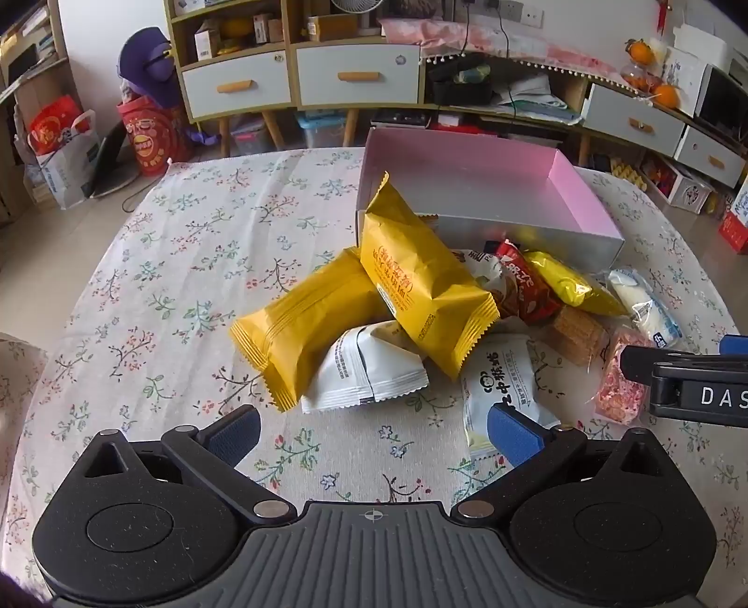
Taking the yellow packet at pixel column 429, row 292 as the fixed target, in which direction, right or left, must the floral cloth at pixel column 146, row 359 travel within the frame? Right.
Is the yellow packet too broad to fit between fingers with a 10 cm opening? (Y/N) N.
Moving the pink box at pixel column 486, row 186 horizontally to reach the white pack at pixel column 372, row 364: right or left? Left.
